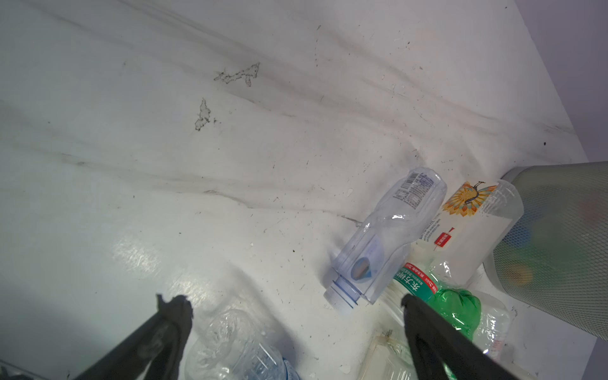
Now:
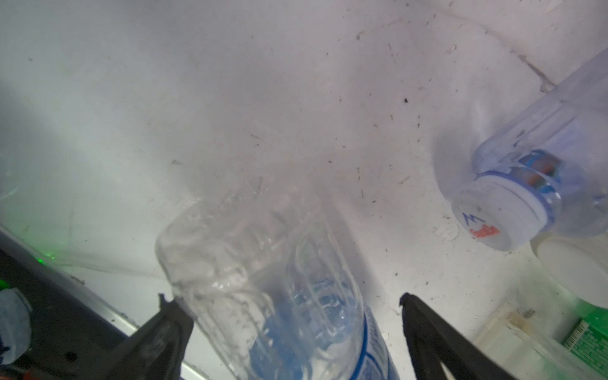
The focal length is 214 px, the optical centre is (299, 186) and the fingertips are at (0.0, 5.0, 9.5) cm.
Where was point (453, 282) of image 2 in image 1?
[343, 330]
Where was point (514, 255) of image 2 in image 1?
[370, 305]
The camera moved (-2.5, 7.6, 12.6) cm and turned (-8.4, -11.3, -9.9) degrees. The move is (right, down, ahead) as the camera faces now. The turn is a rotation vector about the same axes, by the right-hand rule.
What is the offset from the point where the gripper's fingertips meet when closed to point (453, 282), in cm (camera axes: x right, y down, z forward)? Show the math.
Same point in image 1: (343, 330)
Lens distortion: small
Corrected for the turn = (343, 330) rotated by (8.4, 11.3, 9.9) degrees = (361, 302)
Shift in x = 361 − 453 = -92 px
Pixels from centre = 361 − 299 = 62 px
Depth = (focal length × move right − pixels from centre × move ahead) ÷ shift = (214 × (-2.5) − 62 × 12.6) ÷ (-92) = (-535 − 781.2) ÷ (-92) = -1316.2 ÷ (-92) = 14.3 cm
Right of the camera ≈ 10.3 cm
Down from the camera ≈ 6.1 cm
Offset = (right, down, depth) − fingertips = (10.3, 6.1, 14.3) − (0.0, 5.0, 9.5) = (10.3, 1.1, 4.8) cm
Between the fingers? no
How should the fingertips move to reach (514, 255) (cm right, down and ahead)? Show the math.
Same point in image 1: (370, 305)
Lens distortion: small
Corrected for the turn = (370, 305) rotated by (8.4, 11.3, 9.9) degrees = (393, 288)
Shift in x = 393 − 514 = -121 px
Pixels from centre = 393 − 299 = 94 px
Depth = (focal length × move right − pixels from centre × move ahead) ÷ shift = (214 × (-2.5) − 94 × 12.6) ÷ (-121) = (-535 − 1184.4) ÷ (-121) = -1719.4 ÷ (-121) = 14.2 cm
Right of the camera ≈ 14.3 cm
Down from the camera ≈ 4.3 cm
Offset = (right, down, depth) − fingertips = (14.3, 4.3, 14.2) − (0.0, 5.0, 9.5) = (14.3, -0.7, 4.7) cm
Between the fingers? no
